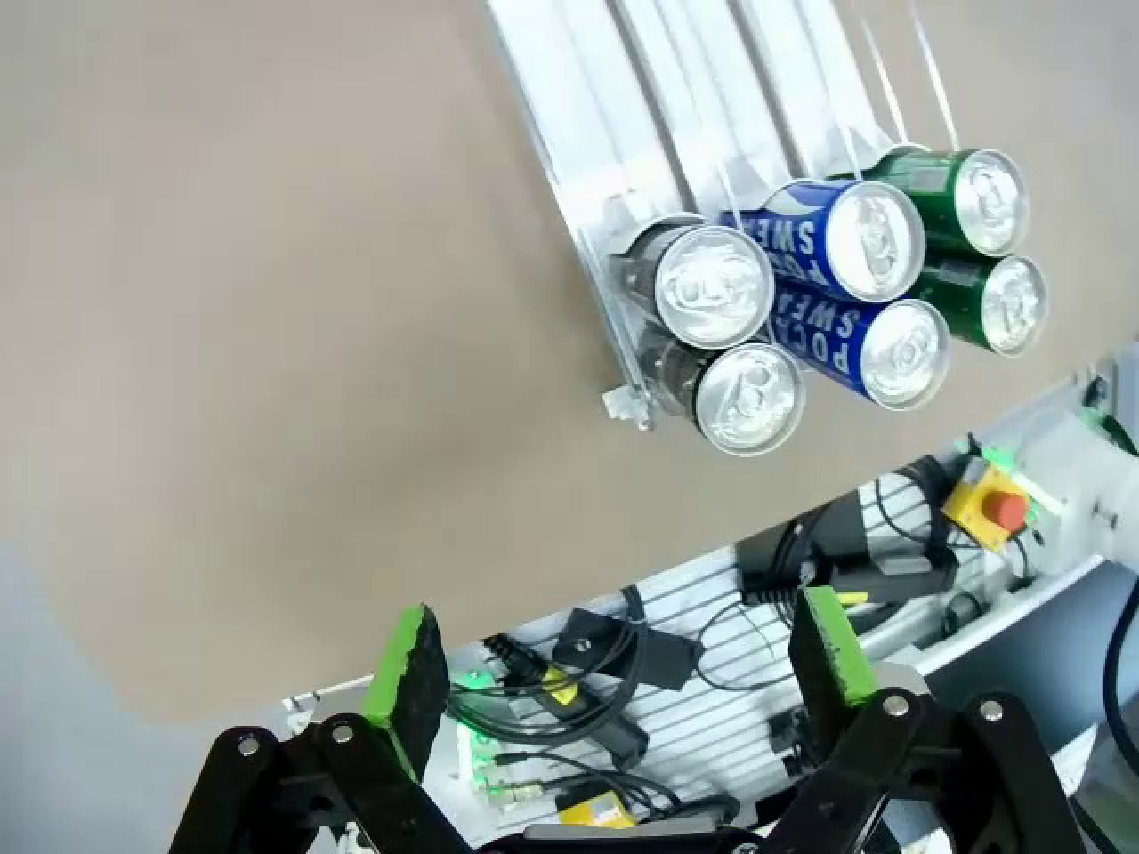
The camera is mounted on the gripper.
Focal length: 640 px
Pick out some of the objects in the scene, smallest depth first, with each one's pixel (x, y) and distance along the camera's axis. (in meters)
1. green soda can: [969, 200], 0.242 m
2. blue soda can: [851, 241], 0.245 m
3. green soda can: [1001, 306], 0.262 m
4. blue soda can: [896, 354], 0.262 m
5. red emergency stop button: [1008, 511], 0.541 m

